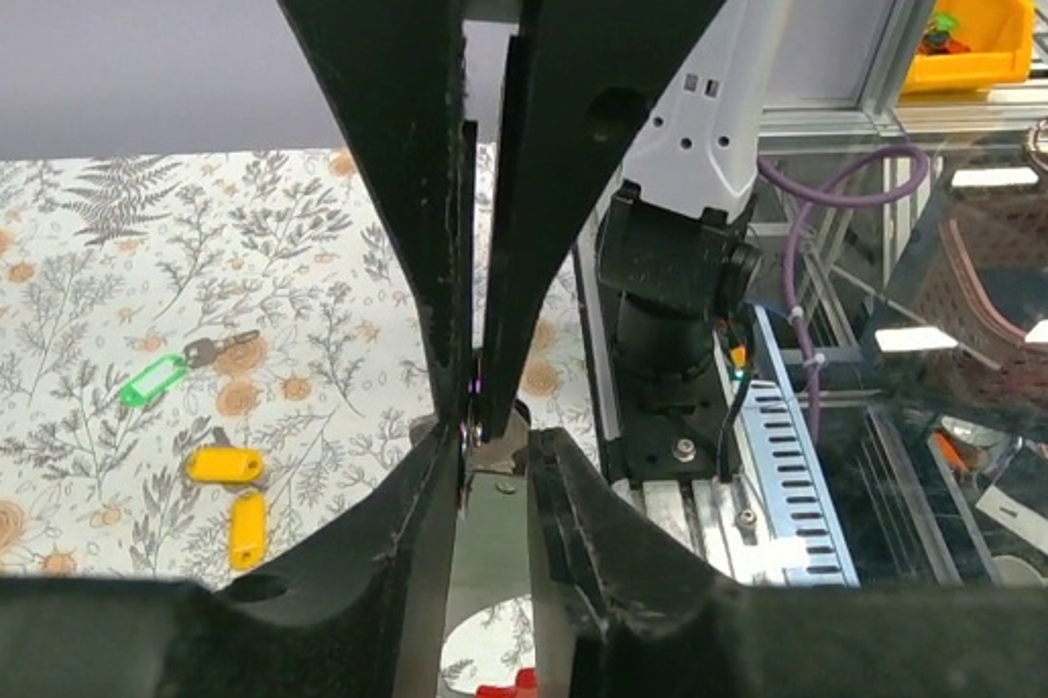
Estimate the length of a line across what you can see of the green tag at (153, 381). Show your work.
Physical size ≈ 4.9 cm
Endpoints: (124, 404), (184, 358)
Size in pixels = √((184 − 124)² + (404 − 358)²) = 76 px
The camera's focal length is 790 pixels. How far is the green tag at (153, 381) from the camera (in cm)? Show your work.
Distance from the camera = focal length × physical size ÷ size in pixels = 790 × 4.9 ÷ 76 = 50.9 cm
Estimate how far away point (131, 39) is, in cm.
68.3
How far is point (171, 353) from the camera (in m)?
0.556
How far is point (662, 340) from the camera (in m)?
0.494
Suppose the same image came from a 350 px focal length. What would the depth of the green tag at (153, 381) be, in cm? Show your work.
Distance from the camera = focal length × physical size ÷ size in pixels = 350 × 4.9 ÷ 76 = 22.6 cm
